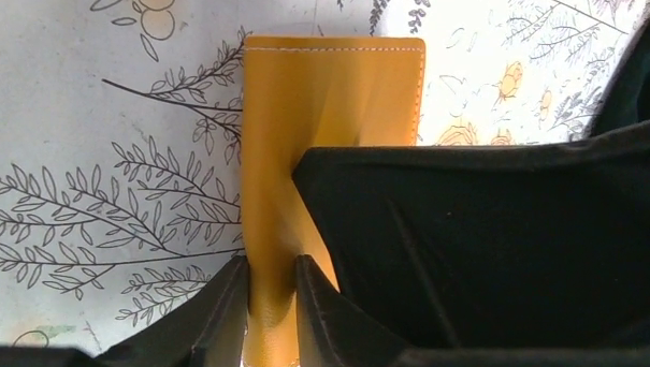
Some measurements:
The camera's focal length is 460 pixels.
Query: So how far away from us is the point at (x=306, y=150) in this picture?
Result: Around 12.8 centimetres
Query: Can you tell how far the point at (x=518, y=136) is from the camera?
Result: Around 25.8 centimetres
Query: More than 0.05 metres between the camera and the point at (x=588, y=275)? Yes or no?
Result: Yes
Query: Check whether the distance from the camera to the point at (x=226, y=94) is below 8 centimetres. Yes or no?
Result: No
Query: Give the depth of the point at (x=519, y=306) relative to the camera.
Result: Around 8.4 centimetres
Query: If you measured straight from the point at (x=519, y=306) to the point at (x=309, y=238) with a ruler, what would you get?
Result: Around 7.2 centimetres
